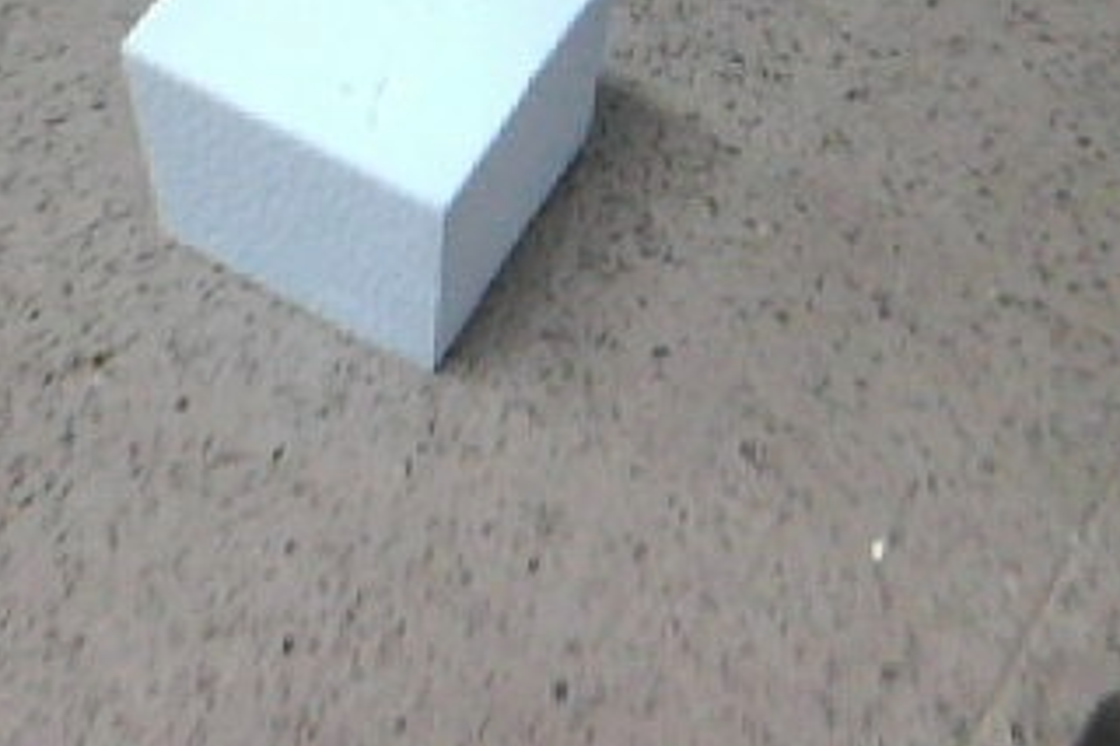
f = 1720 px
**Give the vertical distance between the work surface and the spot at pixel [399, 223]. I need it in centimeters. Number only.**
5.0

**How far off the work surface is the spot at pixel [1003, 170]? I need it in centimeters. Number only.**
0.0

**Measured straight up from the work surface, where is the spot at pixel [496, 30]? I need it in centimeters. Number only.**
6.0

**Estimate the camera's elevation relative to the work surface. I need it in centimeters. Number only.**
28.7

